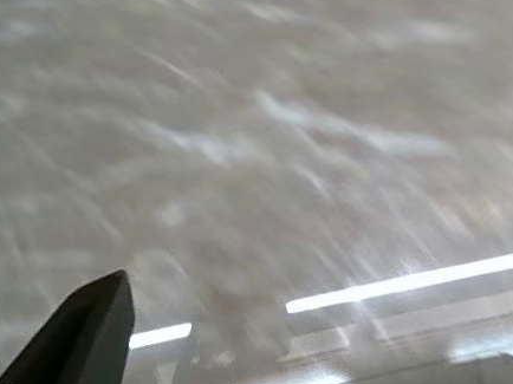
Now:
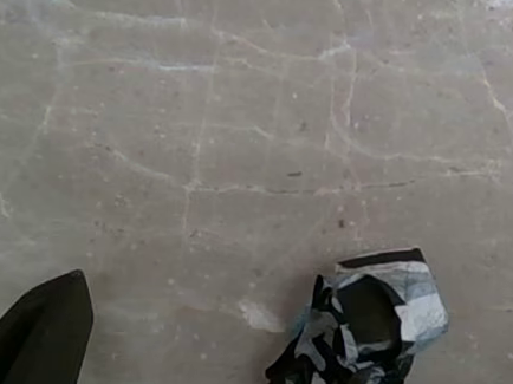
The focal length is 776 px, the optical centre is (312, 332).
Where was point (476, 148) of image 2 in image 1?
out of view
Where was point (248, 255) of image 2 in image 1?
out of view
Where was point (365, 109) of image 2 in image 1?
out of view
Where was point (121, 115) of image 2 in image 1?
out of view
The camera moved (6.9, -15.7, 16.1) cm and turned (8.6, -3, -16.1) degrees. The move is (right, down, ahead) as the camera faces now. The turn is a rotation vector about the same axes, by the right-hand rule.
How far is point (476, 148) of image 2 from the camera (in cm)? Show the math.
Same point in image 1: out of view, so can't triangulate
Estimated depth: about 12.9 cm
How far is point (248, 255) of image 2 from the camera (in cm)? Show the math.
Same point in image 1: out of view, so can't triangulate
Estimated depth: about 12.1 cm
